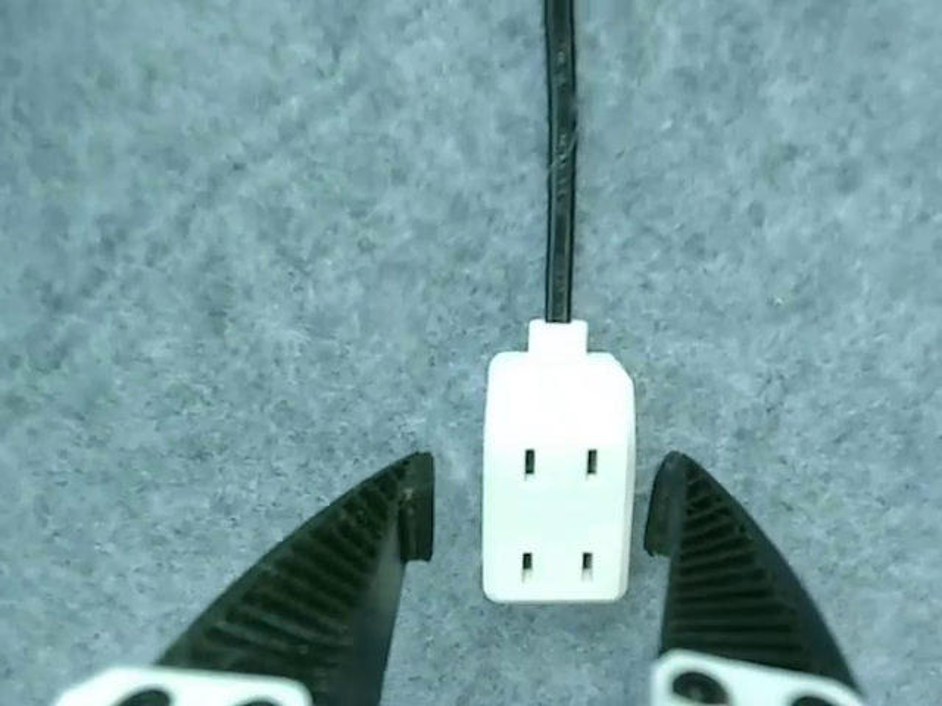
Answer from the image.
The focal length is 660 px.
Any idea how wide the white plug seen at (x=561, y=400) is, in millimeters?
29 millimeters
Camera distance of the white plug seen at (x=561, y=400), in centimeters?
12.3 centimeters
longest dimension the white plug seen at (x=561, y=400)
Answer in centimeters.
5.4 centimeters
